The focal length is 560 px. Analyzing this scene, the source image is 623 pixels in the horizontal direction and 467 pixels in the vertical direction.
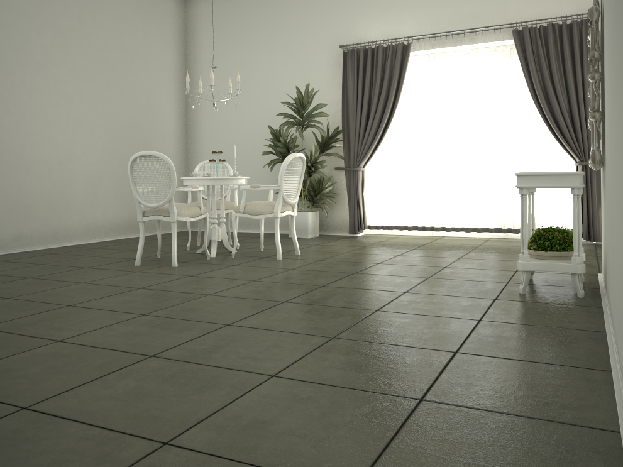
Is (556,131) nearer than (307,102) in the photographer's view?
Yes

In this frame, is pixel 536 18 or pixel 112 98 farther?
pixel 112 98

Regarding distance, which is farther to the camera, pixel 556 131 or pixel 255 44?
pixel 255 44

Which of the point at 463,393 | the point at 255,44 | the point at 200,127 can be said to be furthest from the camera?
the point at 200,127

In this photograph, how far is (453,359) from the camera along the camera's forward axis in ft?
7.85

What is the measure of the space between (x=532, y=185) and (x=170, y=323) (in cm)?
241

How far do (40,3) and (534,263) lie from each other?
20.6 ft

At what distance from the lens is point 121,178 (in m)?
7.83

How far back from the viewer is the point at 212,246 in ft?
19.2

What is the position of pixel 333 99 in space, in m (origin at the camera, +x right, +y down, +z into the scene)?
(0.32, -1.92, 7.84)

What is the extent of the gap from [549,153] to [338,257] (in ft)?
9.80

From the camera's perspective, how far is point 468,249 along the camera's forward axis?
20.0 feet

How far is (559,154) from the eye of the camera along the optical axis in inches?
257

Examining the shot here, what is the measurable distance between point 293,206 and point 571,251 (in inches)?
112

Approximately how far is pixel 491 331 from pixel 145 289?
2.43 metres

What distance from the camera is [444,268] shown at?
15.9 feet

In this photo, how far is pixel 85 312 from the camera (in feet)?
11.0

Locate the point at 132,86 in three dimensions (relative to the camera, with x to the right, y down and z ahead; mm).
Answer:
(-2601, -2138, 7923)

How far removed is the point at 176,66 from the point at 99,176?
2.40 meters

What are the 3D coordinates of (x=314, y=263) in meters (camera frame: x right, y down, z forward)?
(0.03, 0.28, 5.22)

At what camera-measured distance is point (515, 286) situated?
13.1 feet

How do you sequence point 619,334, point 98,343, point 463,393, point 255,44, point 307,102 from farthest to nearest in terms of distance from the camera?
point 255,44, point 307,102, point 98,343, point 619,334, point 463,393

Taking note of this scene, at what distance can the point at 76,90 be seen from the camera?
704 centimetres
